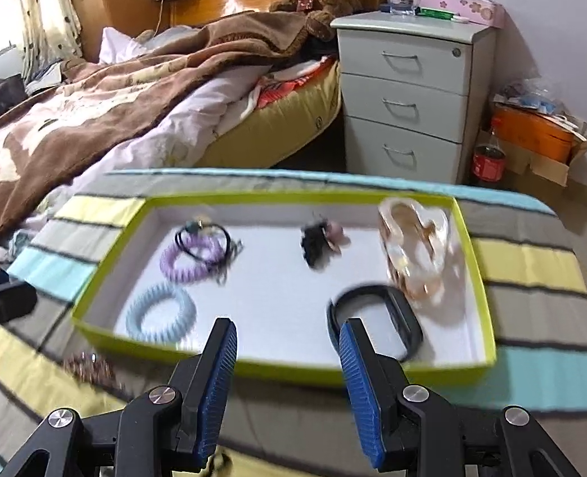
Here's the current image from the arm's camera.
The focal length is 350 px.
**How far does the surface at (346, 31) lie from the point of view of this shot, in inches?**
I'd estimate 33.1in.

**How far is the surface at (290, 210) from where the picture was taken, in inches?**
Looks like 11.7in.

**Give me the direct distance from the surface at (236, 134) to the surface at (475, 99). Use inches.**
Somewhere around 26.7in.

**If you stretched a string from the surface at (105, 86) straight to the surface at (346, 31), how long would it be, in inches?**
It's about 38.5in.

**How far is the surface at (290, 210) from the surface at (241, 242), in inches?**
It's about 2.0in.

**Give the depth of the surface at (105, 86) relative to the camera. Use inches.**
It's about 46.3in away.

